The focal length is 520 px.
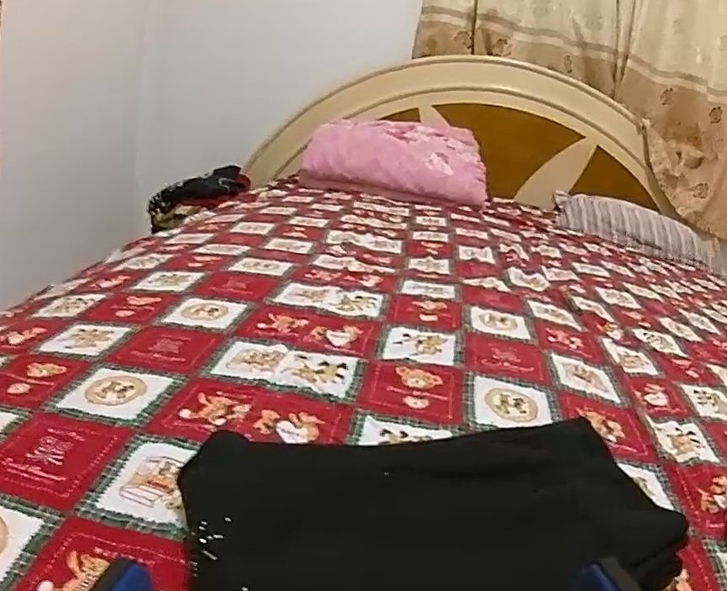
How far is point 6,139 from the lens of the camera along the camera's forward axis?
1246 mm

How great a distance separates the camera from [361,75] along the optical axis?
72.19 inches

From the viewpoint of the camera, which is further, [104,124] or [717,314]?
[104,124]

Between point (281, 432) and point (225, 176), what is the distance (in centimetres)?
172.2

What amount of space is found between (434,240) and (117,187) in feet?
4.785

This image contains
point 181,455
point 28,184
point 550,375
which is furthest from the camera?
point 28,184

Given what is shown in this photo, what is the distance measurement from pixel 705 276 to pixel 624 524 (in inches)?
57.36

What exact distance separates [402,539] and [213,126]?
203.7cm

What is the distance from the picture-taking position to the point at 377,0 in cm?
177.5

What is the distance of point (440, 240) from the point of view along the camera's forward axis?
105.5cm

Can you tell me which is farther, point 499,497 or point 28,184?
point 28,184

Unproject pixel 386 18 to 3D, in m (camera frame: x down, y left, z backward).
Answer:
(-1.086, -0.085, -1.792)

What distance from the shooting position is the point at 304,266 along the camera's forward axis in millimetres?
796

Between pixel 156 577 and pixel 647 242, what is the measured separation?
5.499ft

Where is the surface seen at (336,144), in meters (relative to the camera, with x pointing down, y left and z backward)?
(-0.476, 0.081, -1.559)

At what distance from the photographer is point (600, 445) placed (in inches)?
12.70

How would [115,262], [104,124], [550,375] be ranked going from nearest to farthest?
[550,375], [115,262], [104,124]

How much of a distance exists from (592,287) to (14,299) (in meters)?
1.614

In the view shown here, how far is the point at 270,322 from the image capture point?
57.8 cm

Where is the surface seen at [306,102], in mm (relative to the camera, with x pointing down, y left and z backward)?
(-770, 217, -1921)

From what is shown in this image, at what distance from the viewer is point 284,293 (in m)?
0.660

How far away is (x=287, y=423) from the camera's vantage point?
391mm

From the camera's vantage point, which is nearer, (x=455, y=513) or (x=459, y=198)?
(x=455, y=513)
